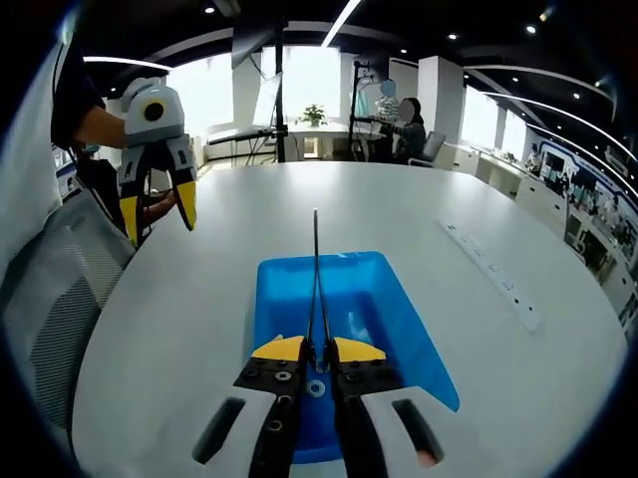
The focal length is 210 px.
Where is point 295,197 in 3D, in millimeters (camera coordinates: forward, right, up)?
(443, -53, 98)

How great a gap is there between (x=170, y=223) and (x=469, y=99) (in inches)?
214.56

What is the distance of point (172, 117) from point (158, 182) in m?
3.50

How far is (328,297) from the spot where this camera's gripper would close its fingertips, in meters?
0.09

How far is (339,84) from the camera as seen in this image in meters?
3.19

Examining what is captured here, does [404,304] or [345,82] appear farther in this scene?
[345,82]

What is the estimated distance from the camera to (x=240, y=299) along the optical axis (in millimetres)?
216

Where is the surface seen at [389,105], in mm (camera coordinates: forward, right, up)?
(1751, 712, 1431)

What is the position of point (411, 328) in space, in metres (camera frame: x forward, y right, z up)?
(0.145, 0.071, -0.067)

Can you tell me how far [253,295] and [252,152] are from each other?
4.04 m

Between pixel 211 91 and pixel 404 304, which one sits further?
pixel 211 91

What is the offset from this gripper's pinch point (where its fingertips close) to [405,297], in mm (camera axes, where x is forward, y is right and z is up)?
(34, 66, 18)

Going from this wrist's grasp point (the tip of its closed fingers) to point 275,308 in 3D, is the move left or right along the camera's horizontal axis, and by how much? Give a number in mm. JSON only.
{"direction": "left", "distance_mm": 49}

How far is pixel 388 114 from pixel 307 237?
2.06 meters

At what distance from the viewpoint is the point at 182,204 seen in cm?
16.2

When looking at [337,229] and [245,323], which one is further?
[337,229]

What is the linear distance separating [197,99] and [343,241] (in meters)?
4.68

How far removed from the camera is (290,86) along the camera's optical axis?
3.08m

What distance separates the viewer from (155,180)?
98.35 inches

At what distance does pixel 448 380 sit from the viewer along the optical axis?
3.74 inches

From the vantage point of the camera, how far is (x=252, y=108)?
11.069 ft

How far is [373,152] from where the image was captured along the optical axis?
2.17m

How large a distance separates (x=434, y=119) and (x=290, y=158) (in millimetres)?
2842

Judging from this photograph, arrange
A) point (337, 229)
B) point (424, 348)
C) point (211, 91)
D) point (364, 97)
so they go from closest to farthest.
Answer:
1. point (424, 348)
2. point (337, 229)
3. point (364, 97)
4. point (211, 91)

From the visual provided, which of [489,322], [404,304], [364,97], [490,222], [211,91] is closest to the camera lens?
[404,304]

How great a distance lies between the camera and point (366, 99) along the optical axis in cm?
151.7

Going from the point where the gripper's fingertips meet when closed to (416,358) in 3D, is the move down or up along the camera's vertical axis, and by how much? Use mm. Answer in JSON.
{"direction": "down", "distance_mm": 26}
